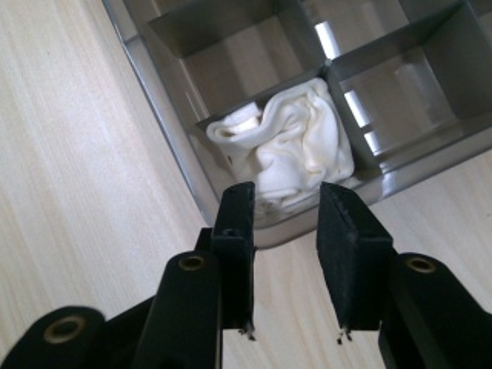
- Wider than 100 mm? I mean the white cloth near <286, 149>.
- no
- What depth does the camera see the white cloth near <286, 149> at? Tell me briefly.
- The z-distance from the camera to the white cloth near <286, 149> is 0.182 m.
